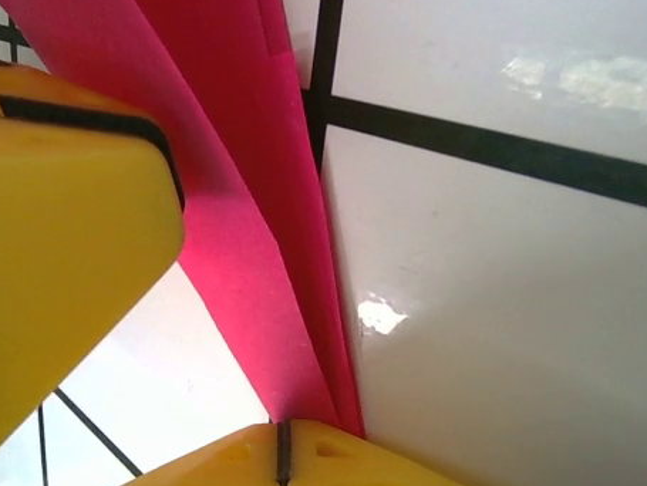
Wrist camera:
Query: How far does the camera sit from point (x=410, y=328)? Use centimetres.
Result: 7.8 centimetres
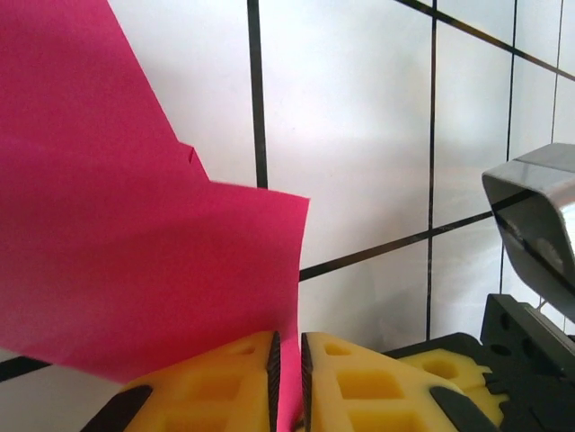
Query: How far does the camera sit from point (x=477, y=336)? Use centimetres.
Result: 22.6 centimetres
